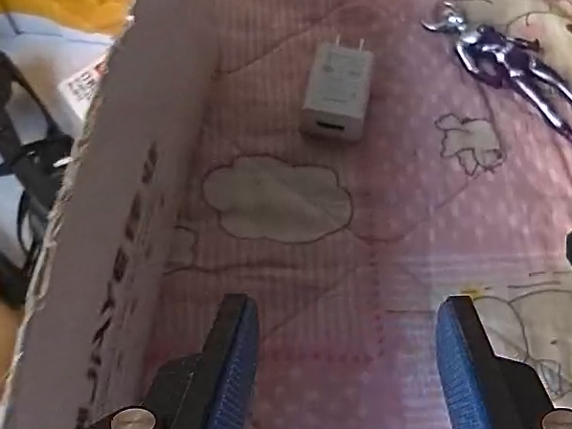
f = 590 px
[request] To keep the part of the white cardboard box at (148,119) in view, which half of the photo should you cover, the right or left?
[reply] Right
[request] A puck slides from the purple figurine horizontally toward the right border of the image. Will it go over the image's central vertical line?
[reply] No
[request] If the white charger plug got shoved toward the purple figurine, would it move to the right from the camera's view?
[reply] Yes
